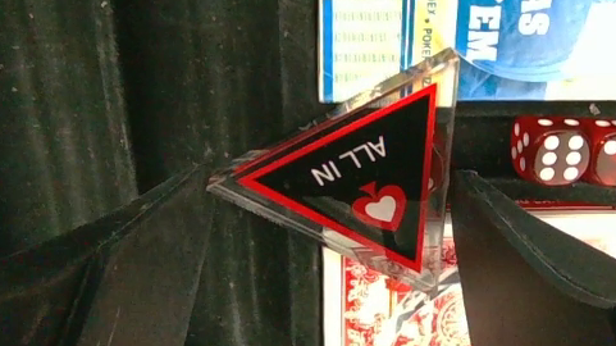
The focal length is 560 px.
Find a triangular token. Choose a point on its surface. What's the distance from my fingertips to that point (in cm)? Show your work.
Where the fingertips would meet: at (329, 178), depth ≈ 14.9 cm
Triangular token: at (346, 182), depth ≈ 14.3 cm
Forward = object depth - fingertip depth = 14.3 - 14.9 = -0.6 cm
Right of the fingertips ≈ 0.5 cm
Down from the fingertips ≈ 0.0 cm
Straight-line distance = √(forward² + right² + down²) = √((-0.6)² + 0.5² + 0.0²) = 0.8 cm
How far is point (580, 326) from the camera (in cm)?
6.5
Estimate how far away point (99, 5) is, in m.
0.131
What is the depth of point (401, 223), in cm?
14.9
